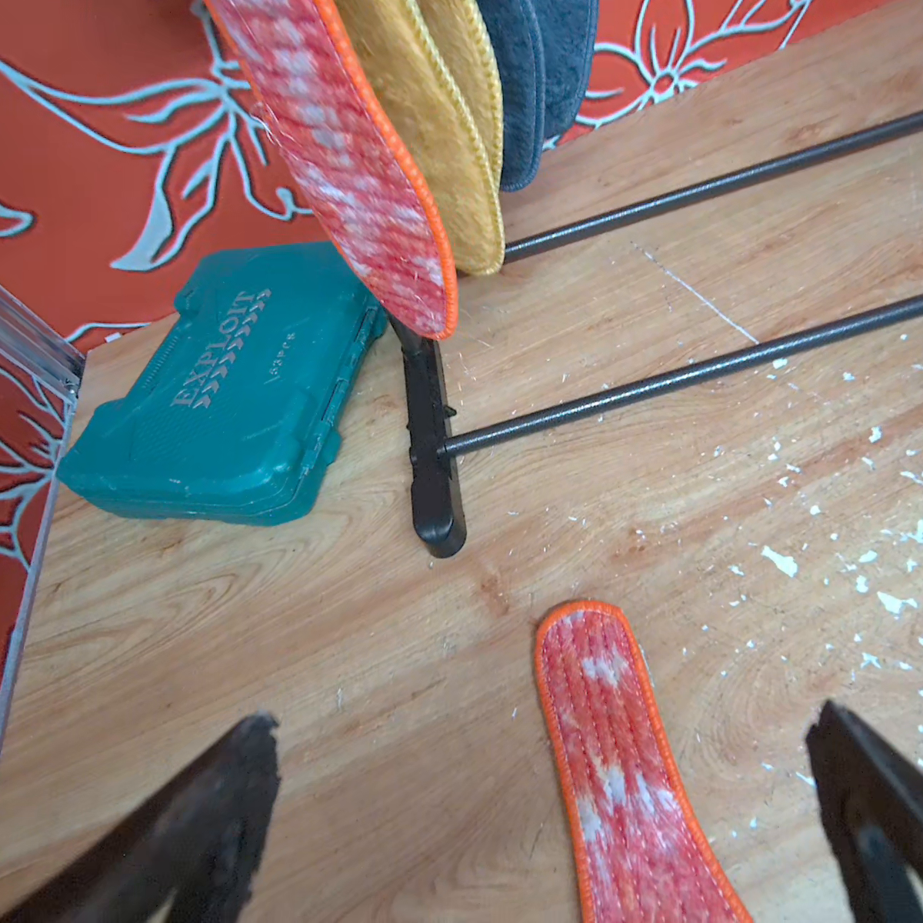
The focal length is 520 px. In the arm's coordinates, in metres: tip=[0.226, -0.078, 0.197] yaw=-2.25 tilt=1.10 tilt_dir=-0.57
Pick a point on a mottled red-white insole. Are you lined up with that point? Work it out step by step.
Mottled red-white insole: pixel (651, 873)
Going straight down, the gripper lands at: (607, 798)
Error right in the image ≈ 0.016 m
Error up in the image ≈ -0.026 m
Image right, in the arm's axes = (cos(yaw), sin(yaw)) = (cos(-2.25), sin(-2.25)) = (-0.628, -0.778)
Image up, in the arm's axes = (-sin(yaw), cos(yaw)) = (0.778, -0.628)
Move = error right × image right + error up × image up = 0.016 × (-0.628, -0.778) + (-0.026) × (0.778, -0.628) = (-0.030, 0.004) m
Goal = tip + move = (0.226, -0.078) + (-0.030, 0.004) = (0.196, -0.074) m
Length of the move = √((-0.030)² + 0.004²) = 0.030 m
Lined up (within 0.02 m)? 0.030 ≥ 0.02, so no
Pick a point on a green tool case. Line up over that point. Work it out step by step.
Green tool case: pixel (220, 440)
Going straight down, the gripper lands at: (607, 798)
Error right in the image ≈ -0.238 m
Error up in the image ≈ 0.192 m
Image right, in the arm's axes = (cos(yaw), sin(yaw)) = (cos(-2.25), sin(-2.25)) = (-0.628, -0.778)
Image up, in the arm's axes = (-sin(yaw), cos(yaw)) = (0.778, -0.628)
Move = error right × image right + error up × image up = -0.238 × (-0.628, -0.778) + 0.192 × (0.778, -0.628) = (0.299, 0.065) m
Goal = tip + move = (0.226, -0.078) + (0.299, 0.065) = (0.525, -0.013) m
Length of the move = √(0.299² + 0.065²) = 0.306 m
Lined up already (within 0.02 m)? 0.306 ≥ 0.02, so no
